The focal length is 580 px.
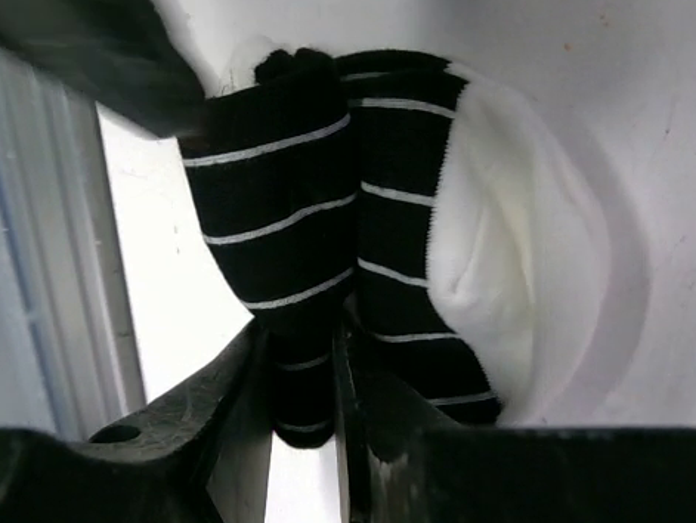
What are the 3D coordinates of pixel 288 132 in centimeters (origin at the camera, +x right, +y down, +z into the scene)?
(-1.1, -2.4, 10.9)

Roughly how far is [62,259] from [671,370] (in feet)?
0.730

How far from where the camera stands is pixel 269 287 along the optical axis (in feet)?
0.393

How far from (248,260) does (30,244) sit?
0.180m

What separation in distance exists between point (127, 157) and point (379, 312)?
0.115 metres

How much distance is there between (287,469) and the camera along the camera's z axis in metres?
0.203

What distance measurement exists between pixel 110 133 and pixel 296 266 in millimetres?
113

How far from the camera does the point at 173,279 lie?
0.202m

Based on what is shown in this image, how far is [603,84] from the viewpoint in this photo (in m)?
0.106

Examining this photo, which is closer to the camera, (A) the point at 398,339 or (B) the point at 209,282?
(A) the point at 398,339

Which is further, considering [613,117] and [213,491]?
[613,117]

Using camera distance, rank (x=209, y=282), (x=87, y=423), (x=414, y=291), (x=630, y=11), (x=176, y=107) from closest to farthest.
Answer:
(x=176, y=107) → (x=630, y=11) → (x=414, y=291) → (x=209, y=282) → (x=87, y=423)

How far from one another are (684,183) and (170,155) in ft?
0.459

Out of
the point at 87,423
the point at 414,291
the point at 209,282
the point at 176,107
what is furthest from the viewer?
the point at 87,423

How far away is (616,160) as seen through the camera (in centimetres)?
10.9

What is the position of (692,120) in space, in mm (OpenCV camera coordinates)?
(59, -24, 100)

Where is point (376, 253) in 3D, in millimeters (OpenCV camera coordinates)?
(6, -2, 122)

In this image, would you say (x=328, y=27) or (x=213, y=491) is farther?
(x=328, y=27)

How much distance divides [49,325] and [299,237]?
0.203 m

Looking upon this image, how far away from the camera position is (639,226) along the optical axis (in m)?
0.111

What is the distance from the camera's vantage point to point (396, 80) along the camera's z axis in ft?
0.369

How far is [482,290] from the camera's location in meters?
0.112

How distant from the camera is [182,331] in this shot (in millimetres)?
211
